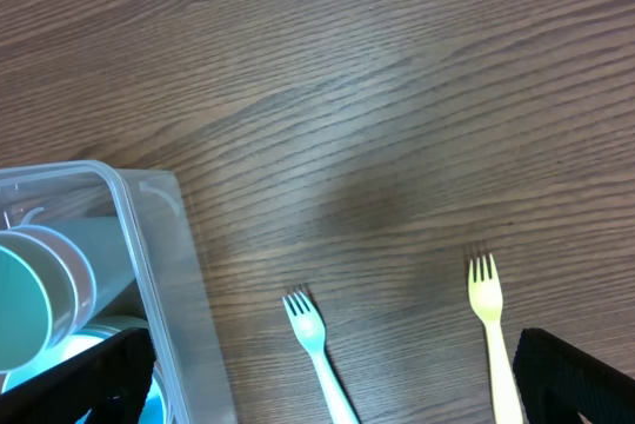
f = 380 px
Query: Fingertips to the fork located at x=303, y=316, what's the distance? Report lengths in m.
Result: 0.227 m
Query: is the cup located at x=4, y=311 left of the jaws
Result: yep
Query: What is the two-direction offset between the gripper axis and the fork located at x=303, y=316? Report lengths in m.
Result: left by 0.021 m / down by 0.139 m
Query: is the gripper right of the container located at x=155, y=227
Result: yep
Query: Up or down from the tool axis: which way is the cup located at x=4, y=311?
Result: down
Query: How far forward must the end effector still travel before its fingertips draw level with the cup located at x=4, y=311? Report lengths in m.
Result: 0.096 m
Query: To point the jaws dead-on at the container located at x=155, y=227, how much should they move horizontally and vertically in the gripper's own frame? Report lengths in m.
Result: left by 0.117 m / down by 0.046 m
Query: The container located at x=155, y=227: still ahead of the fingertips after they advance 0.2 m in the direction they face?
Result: nope
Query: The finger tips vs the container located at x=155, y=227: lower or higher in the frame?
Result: lower
